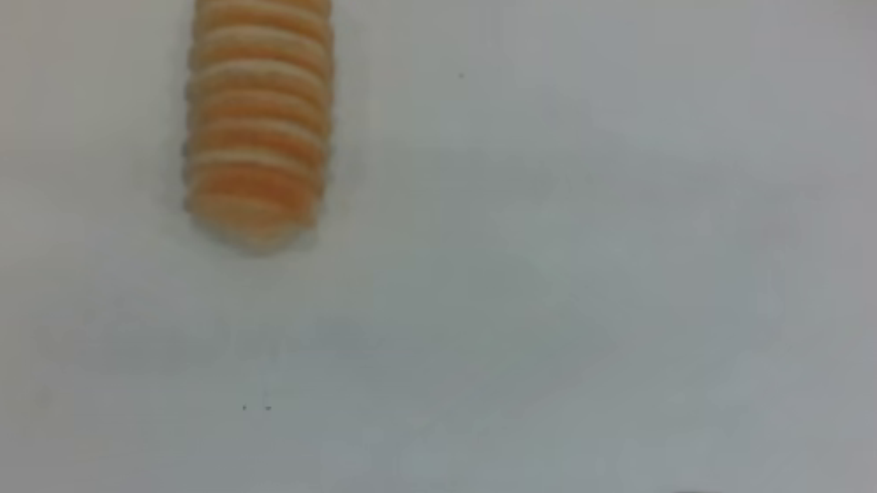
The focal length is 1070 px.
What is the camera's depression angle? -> 60 deg
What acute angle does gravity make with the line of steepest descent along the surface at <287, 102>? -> 70 deg
